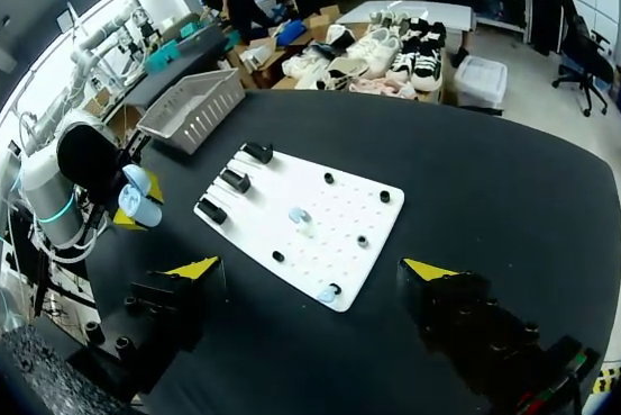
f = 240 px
**Want the held case near column 140, row 204 farther from the image centre? Push it from which side, left or right?**
Right

**Would turning the camera left swing it toward or away from the held case near column 140, row 204?**
Toward

